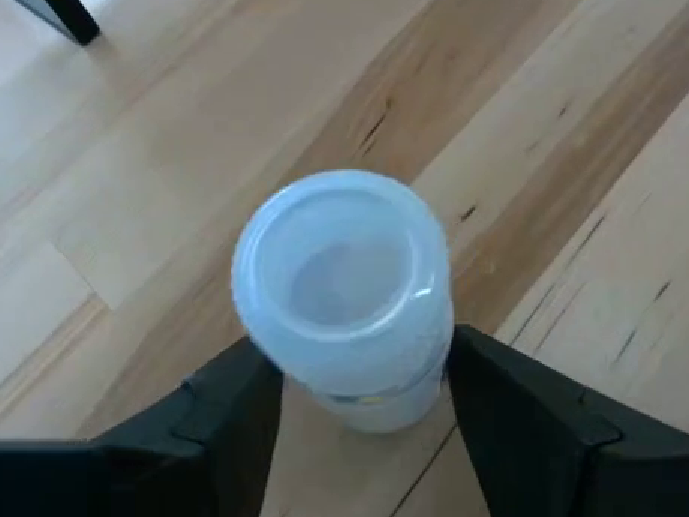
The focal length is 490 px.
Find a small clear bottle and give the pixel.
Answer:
(346,295)

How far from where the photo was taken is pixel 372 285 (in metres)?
0.082

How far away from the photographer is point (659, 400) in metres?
0.105

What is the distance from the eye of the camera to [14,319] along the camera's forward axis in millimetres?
144

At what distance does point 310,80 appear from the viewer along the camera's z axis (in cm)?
16.4

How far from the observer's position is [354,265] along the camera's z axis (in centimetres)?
8.5

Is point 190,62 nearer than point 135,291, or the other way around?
point 135,291

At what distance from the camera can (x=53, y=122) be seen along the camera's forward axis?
18.0cm

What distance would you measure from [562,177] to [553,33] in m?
0.054

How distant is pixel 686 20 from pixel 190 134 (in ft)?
0.517

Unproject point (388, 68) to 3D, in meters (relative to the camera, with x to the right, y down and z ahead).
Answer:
(0.014, -0.063, 0.160)

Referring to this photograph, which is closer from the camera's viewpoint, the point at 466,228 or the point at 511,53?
the point at 466,228

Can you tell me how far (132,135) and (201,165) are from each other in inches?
1.30

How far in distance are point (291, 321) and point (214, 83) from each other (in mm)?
126

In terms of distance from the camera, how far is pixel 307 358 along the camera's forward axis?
0.248ft

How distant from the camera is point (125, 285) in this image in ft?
0.466

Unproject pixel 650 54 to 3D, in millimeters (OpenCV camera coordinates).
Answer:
(89, -60, 144)
